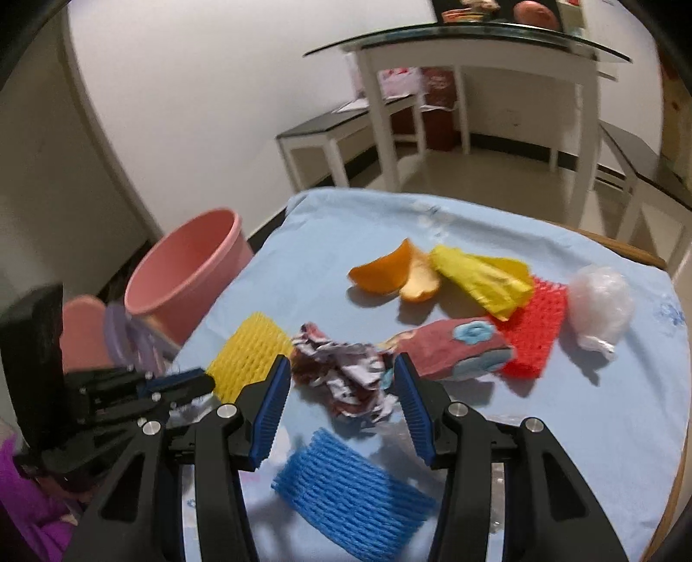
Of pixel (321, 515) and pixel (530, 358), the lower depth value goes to pixel (321, 515).
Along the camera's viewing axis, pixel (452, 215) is 0.259m out.
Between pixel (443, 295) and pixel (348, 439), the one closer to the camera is pixel (348, 439).
